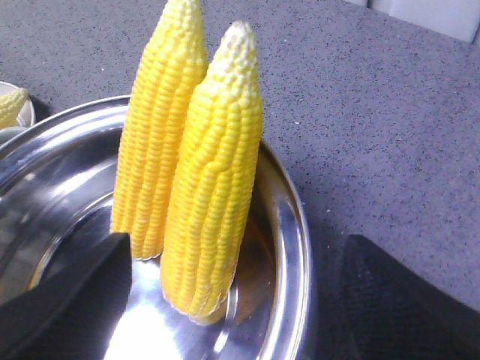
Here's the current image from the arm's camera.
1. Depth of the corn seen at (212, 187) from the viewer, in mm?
Roughly 196 mm.
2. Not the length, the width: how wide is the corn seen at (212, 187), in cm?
Close to 4.2 cm.
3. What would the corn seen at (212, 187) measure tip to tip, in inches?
I make the corn seen at (212, 187) about 6.8 in.
